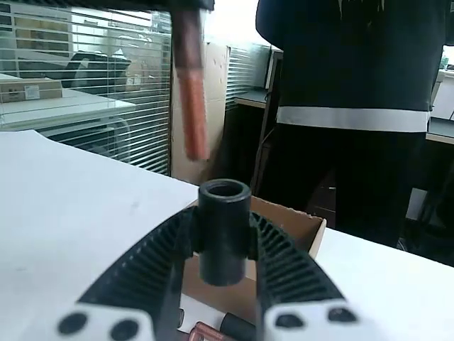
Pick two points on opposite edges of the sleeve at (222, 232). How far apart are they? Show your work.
True size ~ 4.5 cm
Edges: (222, 179), (222, 285)
Size in pixels = 285 - 179 = 106 px
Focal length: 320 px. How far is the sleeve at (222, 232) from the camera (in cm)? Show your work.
Depth = focal length * true size / size in pixels = 320 * 4.5 / 106 = 13.6 cm
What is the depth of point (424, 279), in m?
0.393
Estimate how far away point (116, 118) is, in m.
0.980
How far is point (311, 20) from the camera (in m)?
0.697
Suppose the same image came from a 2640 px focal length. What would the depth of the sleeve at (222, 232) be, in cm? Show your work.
Depth = focal length * true size / size in pixels = 2640 * 4.5 / 106 = 112.1 cm
